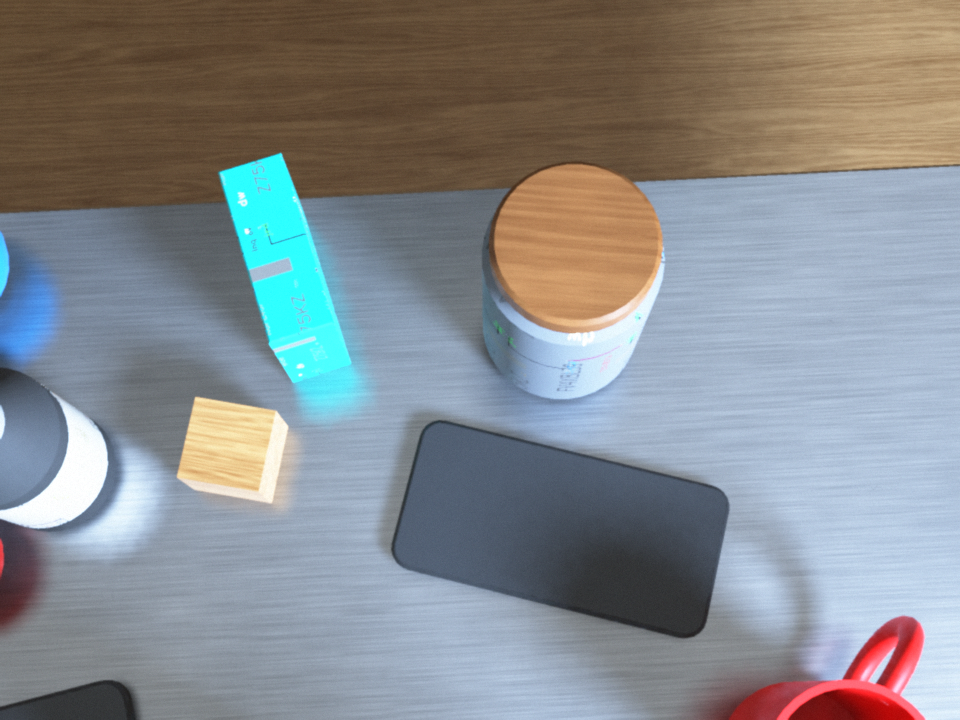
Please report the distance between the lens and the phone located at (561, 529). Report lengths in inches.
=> 24.2 inches
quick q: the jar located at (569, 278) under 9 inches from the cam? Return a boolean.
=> false
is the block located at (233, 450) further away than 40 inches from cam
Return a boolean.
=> false
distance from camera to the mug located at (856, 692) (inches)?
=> 21.1 inches
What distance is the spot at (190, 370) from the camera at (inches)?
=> 25.3 inches
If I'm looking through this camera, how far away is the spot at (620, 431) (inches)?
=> 25.0 inches
